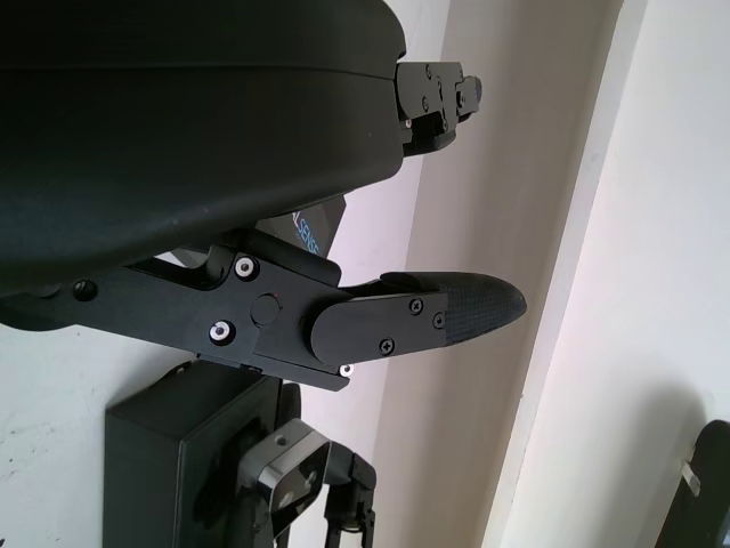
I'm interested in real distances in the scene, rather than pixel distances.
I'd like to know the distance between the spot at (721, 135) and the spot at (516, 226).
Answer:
8.7 in
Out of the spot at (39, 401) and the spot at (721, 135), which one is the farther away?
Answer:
The spot at (721, 135)
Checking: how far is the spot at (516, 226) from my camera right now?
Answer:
19.6 in
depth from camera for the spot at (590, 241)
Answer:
19.7 in
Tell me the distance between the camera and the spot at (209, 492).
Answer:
7.5 in
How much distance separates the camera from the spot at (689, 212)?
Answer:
18.8 in
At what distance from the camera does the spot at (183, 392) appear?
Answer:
7.5 in
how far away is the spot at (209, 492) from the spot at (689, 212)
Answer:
20.9 in
